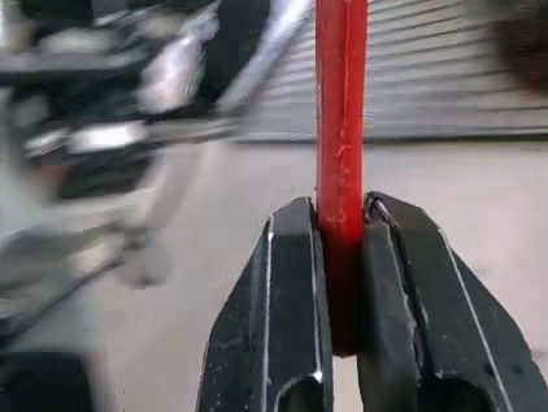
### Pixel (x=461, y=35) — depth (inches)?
Looks like 10.7 in.

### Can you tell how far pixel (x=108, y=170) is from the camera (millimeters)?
Estimated at 181 mm.

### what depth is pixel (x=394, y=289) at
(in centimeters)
The camera is 6.8 cm from pixel (x=394, y=289).

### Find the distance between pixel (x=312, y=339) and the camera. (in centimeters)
About 6.2 cm.

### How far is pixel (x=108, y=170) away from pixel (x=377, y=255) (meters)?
That's roughly 0.131 m.

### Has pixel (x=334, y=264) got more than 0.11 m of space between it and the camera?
nope

